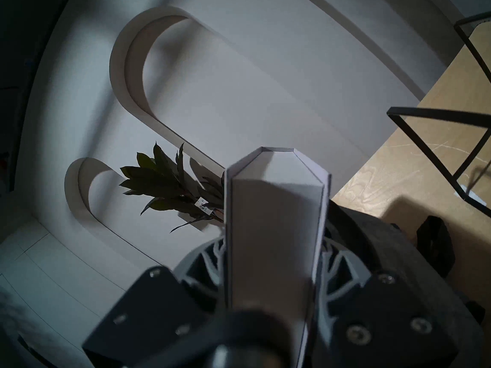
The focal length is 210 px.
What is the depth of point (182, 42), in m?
1.396
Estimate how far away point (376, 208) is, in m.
0.316
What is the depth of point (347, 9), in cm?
128.5
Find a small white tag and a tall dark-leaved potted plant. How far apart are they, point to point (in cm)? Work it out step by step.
Small white tag: pixel (202, 200), depth: about 142.1 cm
Tall dark-leaved potted plant: pixel (158, 177), depth: about 126.6 cm
Gap in the image plane: about 28.3 cm
Depth gap = 142.1 - 126.6 = 15.5 cm
Straight-line distance = sqrt(gap in the image plane^2 + depth gap^2) = sqrt(28.3^2 + 15.5^2) = 32.3 cm
